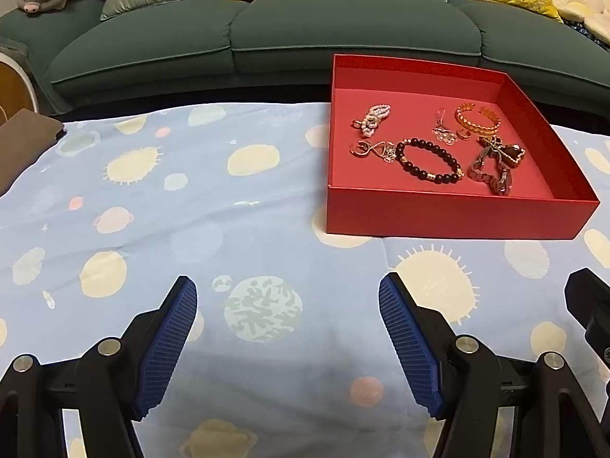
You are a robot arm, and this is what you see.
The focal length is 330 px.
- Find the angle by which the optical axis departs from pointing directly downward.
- 39°.
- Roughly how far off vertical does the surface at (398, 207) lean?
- 1°.
